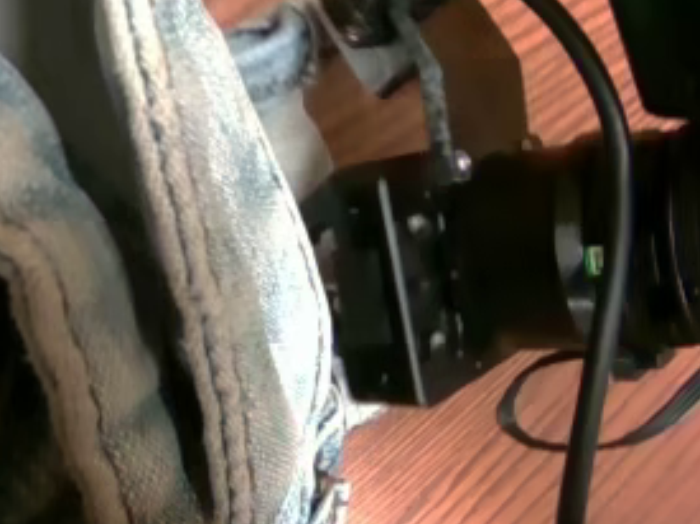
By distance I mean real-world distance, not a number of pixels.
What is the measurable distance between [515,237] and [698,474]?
0.27m

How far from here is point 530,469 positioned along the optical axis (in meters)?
0.39

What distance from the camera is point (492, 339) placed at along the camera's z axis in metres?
0.23

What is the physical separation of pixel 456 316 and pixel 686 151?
0.07 metres

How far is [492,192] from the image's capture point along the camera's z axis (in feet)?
0.74

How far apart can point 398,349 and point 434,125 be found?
0.213ft

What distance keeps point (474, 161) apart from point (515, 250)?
0.03 meters

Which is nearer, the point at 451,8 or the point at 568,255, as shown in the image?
the point at 568,255

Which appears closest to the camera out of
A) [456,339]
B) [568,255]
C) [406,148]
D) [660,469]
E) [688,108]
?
[688,108]

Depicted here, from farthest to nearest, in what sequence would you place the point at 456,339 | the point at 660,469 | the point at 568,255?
the point at 660,469 → the point at 456,339 → the point at 568,255

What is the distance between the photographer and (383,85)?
0.25 m

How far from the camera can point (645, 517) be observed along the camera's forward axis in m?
0.42

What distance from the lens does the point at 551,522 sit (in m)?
0.39

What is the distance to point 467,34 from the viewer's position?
249mm

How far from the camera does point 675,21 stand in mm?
180

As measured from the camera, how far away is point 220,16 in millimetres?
317

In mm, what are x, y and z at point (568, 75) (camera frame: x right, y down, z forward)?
(97, -84, 393)

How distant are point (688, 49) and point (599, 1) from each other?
0.776ft

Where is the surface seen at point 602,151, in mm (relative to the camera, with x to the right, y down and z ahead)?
(59, -27, 211)

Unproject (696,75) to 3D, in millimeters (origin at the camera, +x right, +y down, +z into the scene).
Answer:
(70, -38, 183)

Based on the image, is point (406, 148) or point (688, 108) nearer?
point (688, 108)

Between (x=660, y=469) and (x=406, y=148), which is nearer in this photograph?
(x=406, y=148)

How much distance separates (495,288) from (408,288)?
0.02 metres
